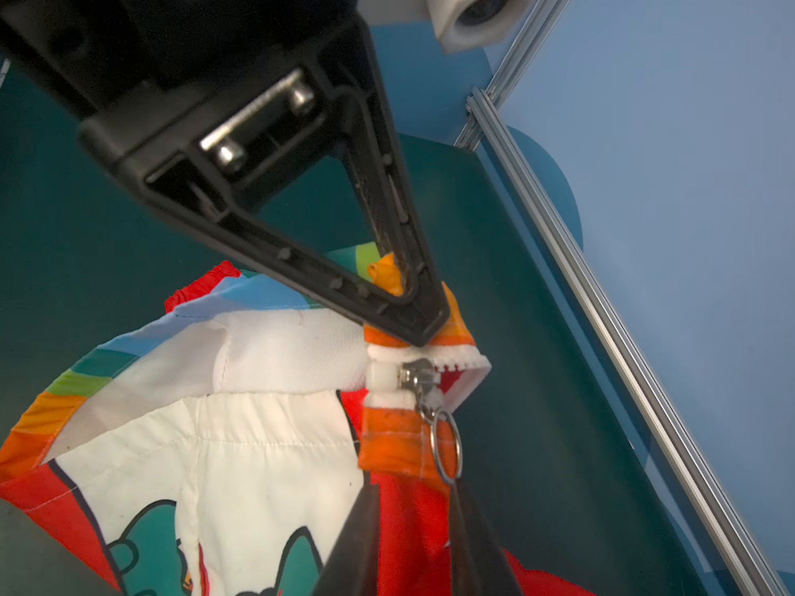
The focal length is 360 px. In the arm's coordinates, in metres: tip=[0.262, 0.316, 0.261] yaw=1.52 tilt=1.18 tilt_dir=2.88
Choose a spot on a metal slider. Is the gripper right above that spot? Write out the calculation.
Metal slider: at (417, 378)
Where the gripper would land: (328, 532)
Gap right in the picture ≈ 0.002 m
Gap up in the picture ≈ 0.029 m
Picture right, in the arm's axes = (cos(yaw), sin(yaw)) = (cos(1.52), sin(1.52)) = (0.051, 0.999)
Picture up, in the arm's axes = (-sin(yaw), cos(yaw)) = (-0.999, 0.051)
Move = gap right * picture right + gap up * picture up = 0.002 * (0.051, 0.999) + 0.029 * (-0.999, 0.051) = (-0.029, 0.003) m
Target = tip + move = (0.262, 0.316) + (-0.029, 0.003) = (0.233, 0.319) m
Length of the move = sqrt((-0.029)^2 + 0.003^2) = 0.029 m
Lined up (within 0.02 m)? 0.029 >= 0.02, so no
